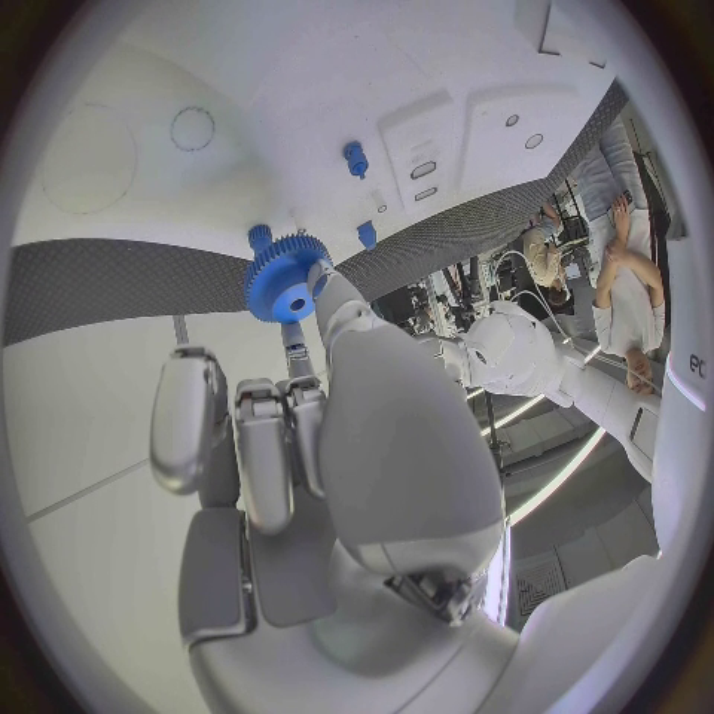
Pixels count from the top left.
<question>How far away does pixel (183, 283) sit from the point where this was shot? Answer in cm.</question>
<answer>Maybe 18.5 cm.</answer>
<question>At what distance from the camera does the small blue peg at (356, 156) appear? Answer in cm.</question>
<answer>Estimated at 11.5 cm.</answer>
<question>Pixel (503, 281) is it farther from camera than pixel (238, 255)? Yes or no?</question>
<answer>Yes.</answer>
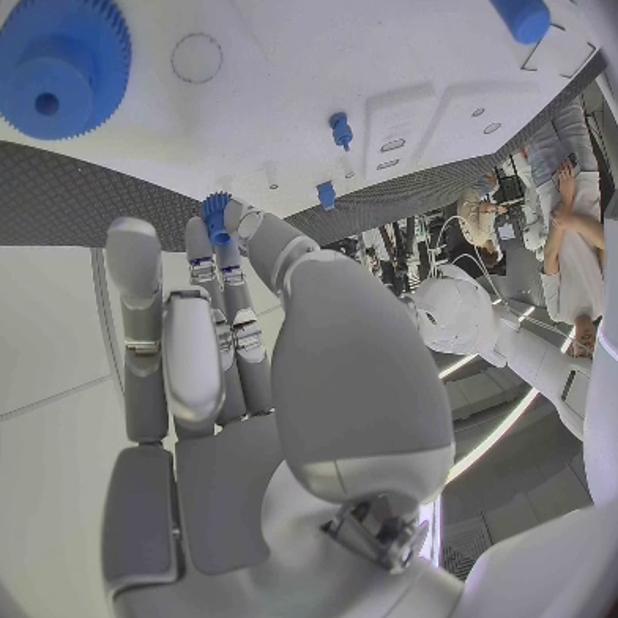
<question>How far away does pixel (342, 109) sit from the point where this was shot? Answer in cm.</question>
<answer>Maybe 12.6 cm.</answer>
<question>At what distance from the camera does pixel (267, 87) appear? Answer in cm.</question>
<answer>Estimated at 9.1 cm.</answer>
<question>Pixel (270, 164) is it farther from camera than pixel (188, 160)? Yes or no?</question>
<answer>Yes.</answer>
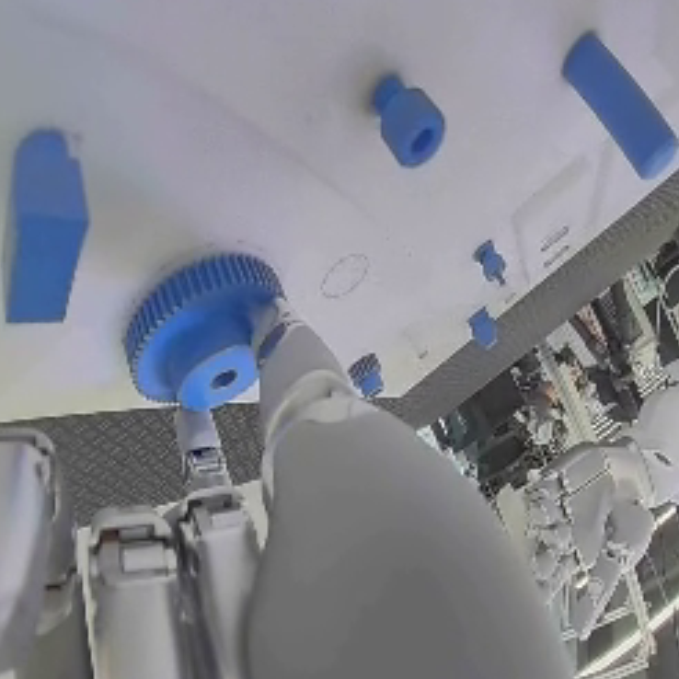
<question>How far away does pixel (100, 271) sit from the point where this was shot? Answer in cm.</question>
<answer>Maybe 9.2 cm.</answer>
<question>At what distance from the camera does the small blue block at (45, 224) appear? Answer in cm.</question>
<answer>Estimated at 4.9 cm.</answer>
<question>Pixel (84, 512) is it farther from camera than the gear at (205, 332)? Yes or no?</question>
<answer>Yes.</answer>
